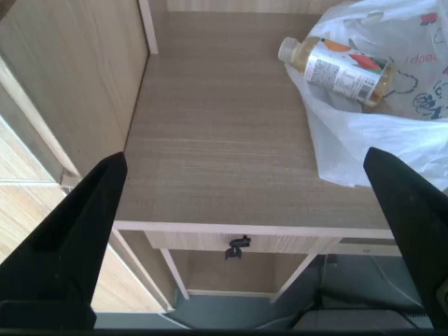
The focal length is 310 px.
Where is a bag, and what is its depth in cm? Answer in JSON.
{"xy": [417, 33], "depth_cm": 46.4}
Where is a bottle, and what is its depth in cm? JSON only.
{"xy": [356, 74], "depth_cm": 44.2}
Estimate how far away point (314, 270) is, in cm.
102.3
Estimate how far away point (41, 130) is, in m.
0.244
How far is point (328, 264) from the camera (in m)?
1.030
